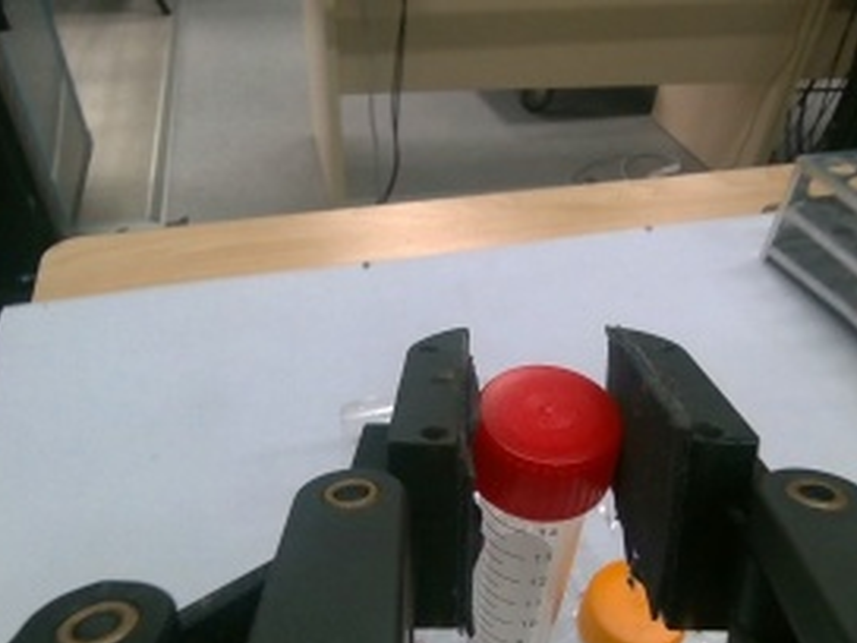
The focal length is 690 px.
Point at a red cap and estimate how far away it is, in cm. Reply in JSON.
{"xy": [549, 423], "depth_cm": 9.3}
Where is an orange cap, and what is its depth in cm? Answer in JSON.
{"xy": [628, 641], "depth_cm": 13.0}
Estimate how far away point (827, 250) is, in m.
0.411
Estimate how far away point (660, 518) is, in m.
0.082
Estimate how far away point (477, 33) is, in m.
1.437
